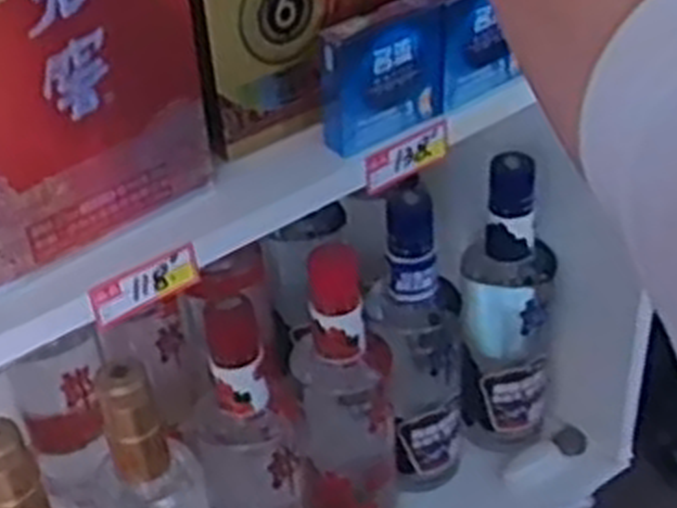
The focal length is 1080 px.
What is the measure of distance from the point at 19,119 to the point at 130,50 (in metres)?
0.056

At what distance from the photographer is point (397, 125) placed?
55.1 centimetres

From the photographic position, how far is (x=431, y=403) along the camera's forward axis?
83.2cm

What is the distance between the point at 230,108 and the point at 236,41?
3.4cm

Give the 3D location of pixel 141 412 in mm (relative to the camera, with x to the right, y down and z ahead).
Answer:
(-116, 94, 631)

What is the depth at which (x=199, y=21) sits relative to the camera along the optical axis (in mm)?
487

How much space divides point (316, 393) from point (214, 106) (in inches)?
12.24

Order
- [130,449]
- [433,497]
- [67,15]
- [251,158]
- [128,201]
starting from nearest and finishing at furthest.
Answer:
1. [67,15]
2. [128,201]
3. [251,158]
4. [130,449]
5. [433,497]

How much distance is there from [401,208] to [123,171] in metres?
0.294

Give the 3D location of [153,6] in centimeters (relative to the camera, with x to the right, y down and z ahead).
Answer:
(-7.8, -10.4, 45.6)

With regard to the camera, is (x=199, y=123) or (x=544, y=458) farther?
(x=544, y=458)

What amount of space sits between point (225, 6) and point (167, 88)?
0.051 metres

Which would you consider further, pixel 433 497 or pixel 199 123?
pixel 433 497

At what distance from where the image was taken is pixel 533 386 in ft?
2.857

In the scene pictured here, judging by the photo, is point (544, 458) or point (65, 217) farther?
point (544, 458)

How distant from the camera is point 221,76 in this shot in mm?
518

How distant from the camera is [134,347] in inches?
32.16

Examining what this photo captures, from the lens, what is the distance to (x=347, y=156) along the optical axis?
1.784 ft

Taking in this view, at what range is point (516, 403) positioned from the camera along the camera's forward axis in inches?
34.58

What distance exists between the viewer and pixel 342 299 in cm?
70.8

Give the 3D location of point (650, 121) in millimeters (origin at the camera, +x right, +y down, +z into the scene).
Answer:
(68, -29, 244)

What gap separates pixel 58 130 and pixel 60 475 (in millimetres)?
439

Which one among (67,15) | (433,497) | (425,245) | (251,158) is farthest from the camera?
(433,497)
